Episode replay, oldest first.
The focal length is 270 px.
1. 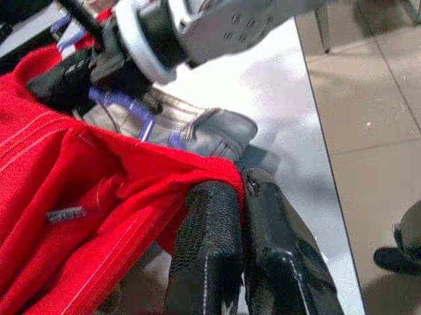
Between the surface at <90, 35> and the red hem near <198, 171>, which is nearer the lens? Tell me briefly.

the red hem near <198, 171>

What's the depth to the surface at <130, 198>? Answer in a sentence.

The depth is 118 mm.

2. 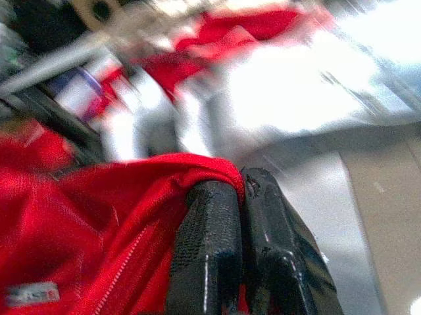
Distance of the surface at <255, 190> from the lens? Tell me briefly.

75 mm, roughly.

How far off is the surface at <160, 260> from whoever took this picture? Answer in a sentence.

I'd say 100 mm.

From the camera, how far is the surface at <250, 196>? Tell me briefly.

Somewhere near 75 mm.

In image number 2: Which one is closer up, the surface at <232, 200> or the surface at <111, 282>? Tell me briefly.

The surface at <232, 200>.

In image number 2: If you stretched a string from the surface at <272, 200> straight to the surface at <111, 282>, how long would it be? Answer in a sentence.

I get 71 mm.

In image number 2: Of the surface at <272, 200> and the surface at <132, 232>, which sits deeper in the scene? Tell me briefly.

the surface at <132, 232>

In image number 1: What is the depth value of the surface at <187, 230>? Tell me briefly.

64 mm or so.

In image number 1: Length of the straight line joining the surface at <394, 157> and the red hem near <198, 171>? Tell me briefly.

Close to 978 mm.

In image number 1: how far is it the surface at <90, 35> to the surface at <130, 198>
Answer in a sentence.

It's about 120 mm.

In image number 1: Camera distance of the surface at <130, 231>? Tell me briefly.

Roughly 107 mm.

